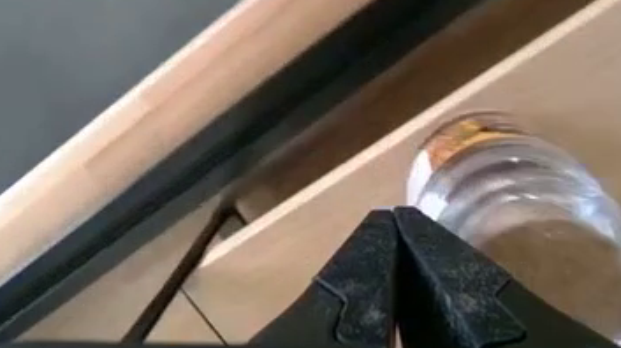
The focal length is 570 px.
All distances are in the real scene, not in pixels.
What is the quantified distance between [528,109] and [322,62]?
0.06m

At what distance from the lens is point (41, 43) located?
1.08 metres

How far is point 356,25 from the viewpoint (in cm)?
16.3

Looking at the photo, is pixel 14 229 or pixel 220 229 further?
pixel 14 229

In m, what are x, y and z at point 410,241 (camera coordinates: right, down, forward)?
(0.015, 0.010, 0.087)

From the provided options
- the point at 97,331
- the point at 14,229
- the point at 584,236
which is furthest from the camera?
the point at 97,331

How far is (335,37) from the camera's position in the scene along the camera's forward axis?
0.17 meters

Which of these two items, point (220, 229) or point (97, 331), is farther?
point (97, 331)

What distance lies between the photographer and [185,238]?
190 mm

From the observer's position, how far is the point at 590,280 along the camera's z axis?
0.10 metres

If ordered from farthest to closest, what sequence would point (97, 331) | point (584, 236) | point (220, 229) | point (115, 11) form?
point (115, 11), point (97, 331), point (220, 229), point (584, 236)

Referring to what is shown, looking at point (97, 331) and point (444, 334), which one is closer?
point (444, 334)

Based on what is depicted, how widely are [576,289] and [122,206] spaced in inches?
5.56

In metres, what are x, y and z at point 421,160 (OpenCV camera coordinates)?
(0.028, -0.004, 0.143)

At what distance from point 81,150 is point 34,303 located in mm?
59

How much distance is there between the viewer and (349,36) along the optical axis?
164 mm

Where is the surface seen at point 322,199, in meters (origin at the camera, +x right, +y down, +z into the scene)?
(0.004, 0.007, 0.158)

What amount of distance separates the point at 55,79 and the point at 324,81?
106.0cm

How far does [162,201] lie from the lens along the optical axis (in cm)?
18.5

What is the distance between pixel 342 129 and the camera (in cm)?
17.4

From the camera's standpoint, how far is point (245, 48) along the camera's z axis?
0.18m

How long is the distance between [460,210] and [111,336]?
6.82 inches

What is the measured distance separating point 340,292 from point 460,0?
0.364 ft
